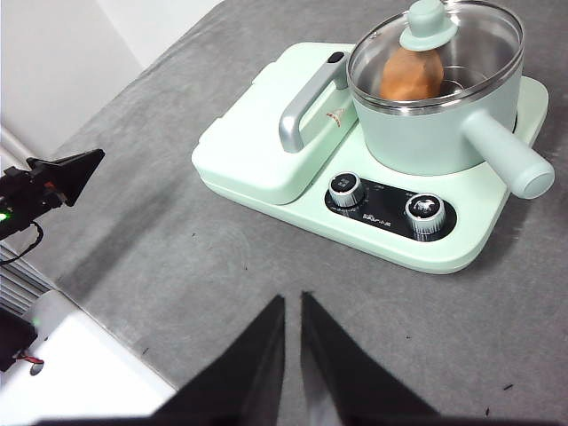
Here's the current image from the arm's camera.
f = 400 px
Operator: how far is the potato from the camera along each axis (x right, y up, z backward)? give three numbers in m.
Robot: (0.112, 0.129, -0.378)
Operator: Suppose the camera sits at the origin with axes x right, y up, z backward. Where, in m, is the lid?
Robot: (0.136, 0.147, -0.378)
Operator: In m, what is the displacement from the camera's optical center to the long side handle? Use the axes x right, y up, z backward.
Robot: (0.165, 0.044, -0.305)
